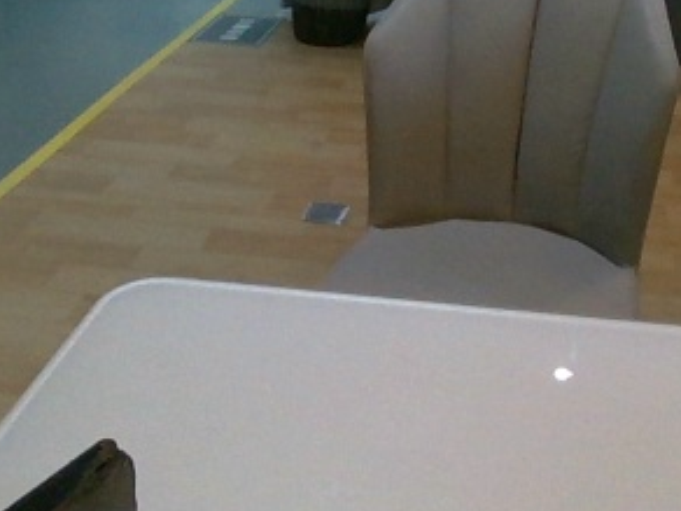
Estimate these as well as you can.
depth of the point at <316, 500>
Close to 59.8cm.
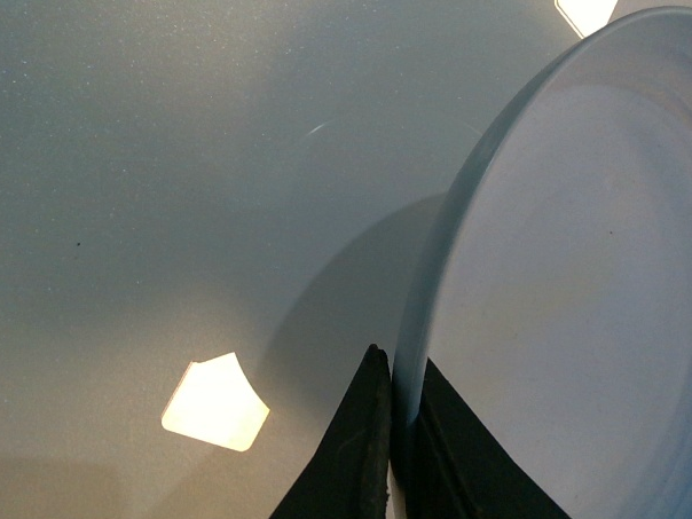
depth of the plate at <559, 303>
Close to 13.7cm.
